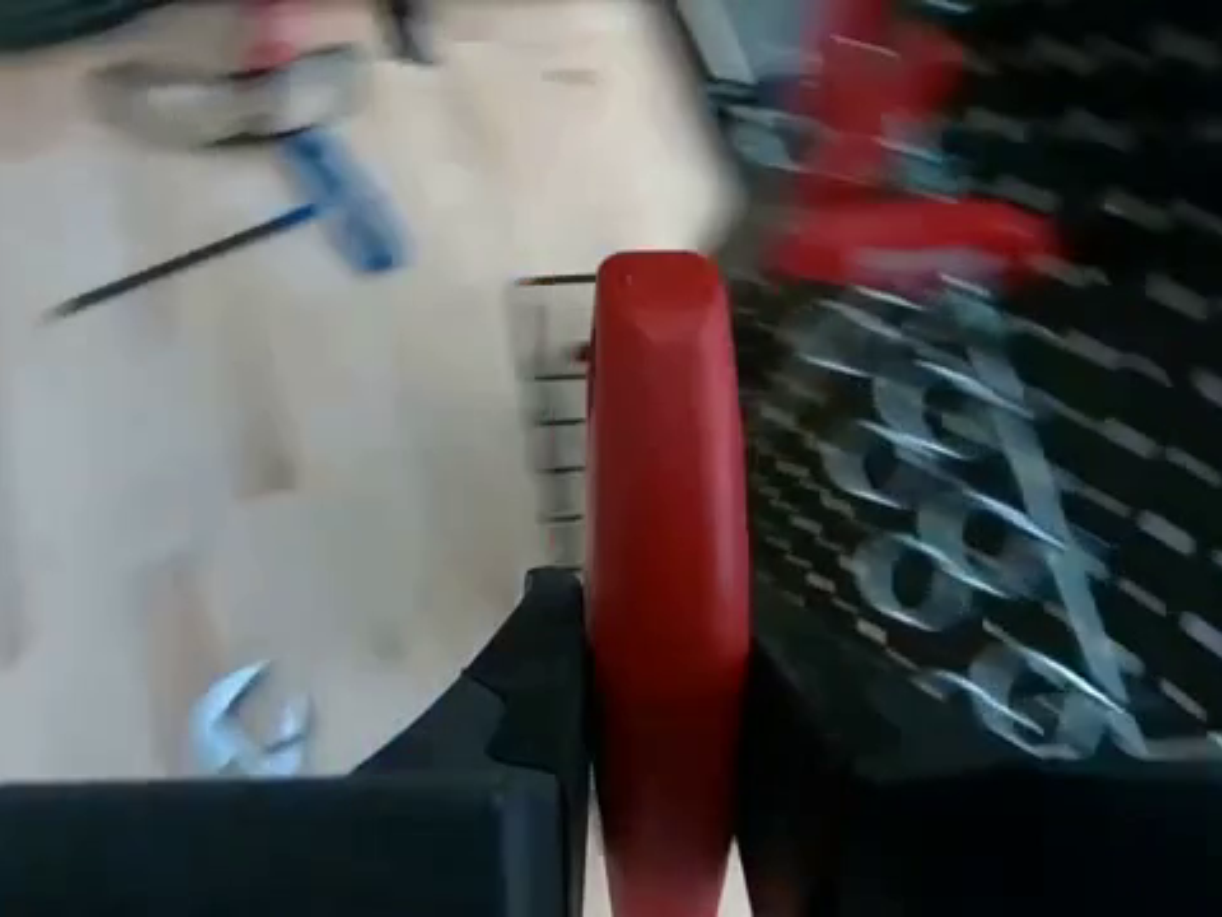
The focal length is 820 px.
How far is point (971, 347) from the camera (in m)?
0.23
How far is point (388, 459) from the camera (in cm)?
43.8
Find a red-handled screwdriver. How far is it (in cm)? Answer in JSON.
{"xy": [650, 459], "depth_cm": 7.6}
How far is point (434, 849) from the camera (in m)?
0.04
